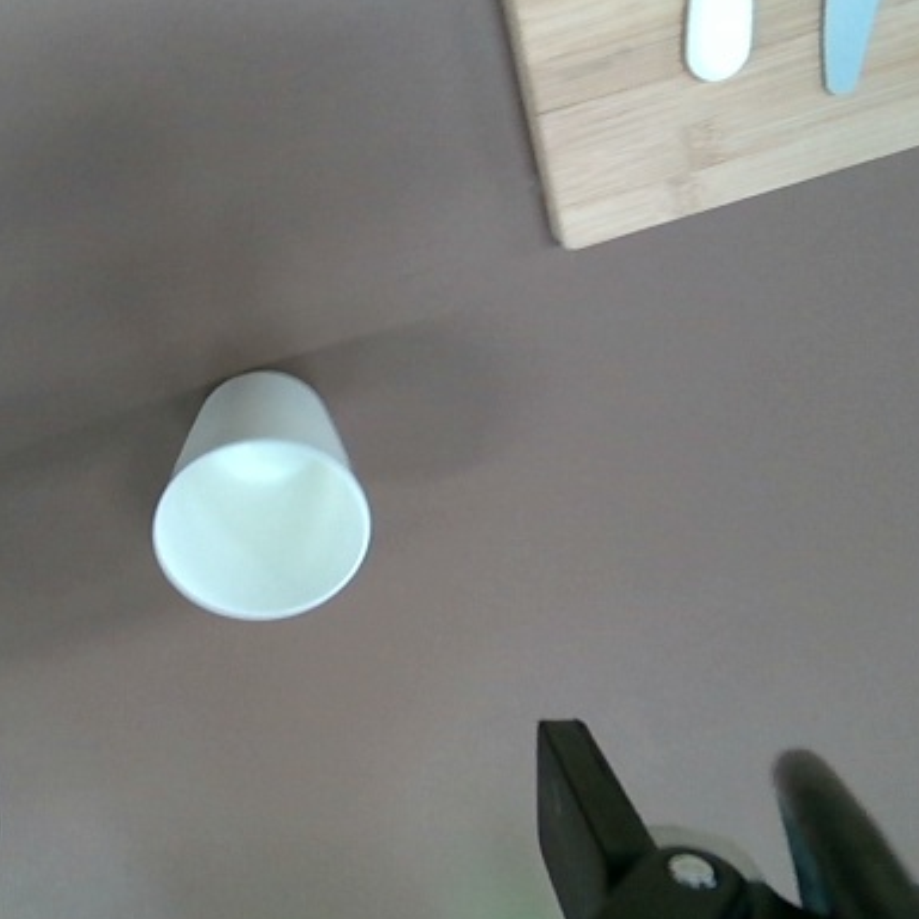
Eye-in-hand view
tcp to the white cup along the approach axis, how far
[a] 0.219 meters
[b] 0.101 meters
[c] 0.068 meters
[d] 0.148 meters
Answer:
a
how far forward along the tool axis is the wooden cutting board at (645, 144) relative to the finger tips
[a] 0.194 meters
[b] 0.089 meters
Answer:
a
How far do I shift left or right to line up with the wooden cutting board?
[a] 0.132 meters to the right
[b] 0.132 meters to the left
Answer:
a
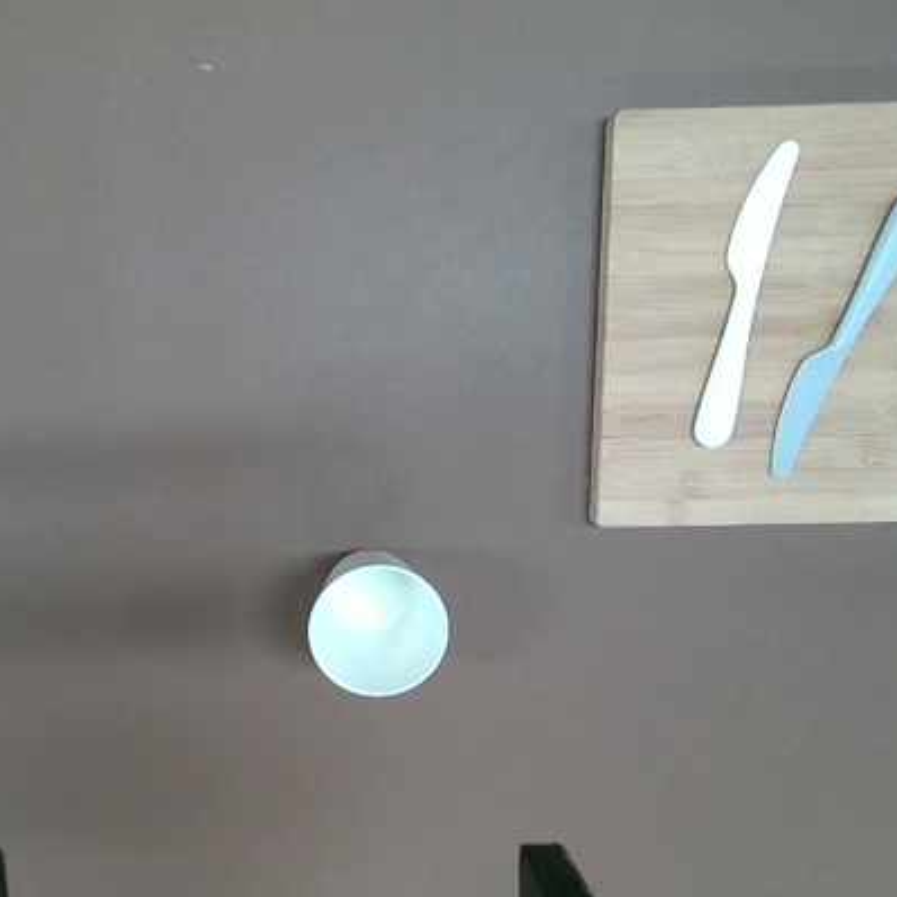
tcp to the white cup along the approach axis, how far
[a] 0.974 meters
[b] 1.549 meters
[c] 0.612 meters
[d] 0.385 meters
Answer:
d
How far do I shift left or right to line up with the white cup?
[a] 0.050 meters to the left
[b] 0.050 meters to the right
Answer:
b
